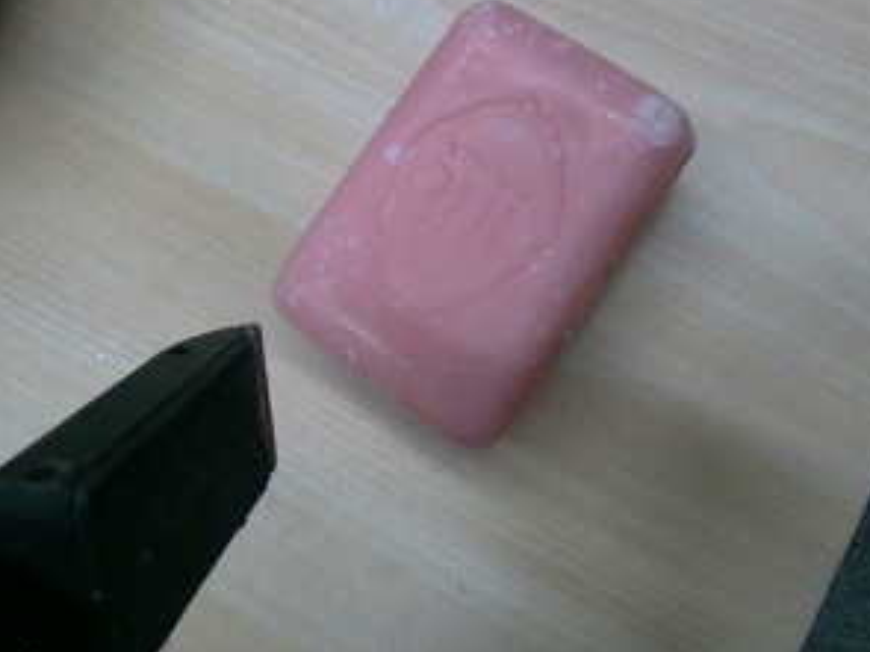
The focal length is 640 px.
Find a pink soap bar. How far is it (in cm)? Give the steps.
Position in the image: (523, 157)
Edge pixels: (371, 377), (594, 54)
Apparent span = √((594 - 371)² + (377 - 54)²) = 393 px
Actual span ≈ 7.1 cm
Depth = focal length · actual span / apparent span = 640 · 7.1 / 393 = 11.6 cm
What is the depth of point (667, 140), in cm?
11.3
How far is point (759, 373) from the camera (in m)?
0.134
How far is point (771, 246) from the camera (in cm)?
13.7
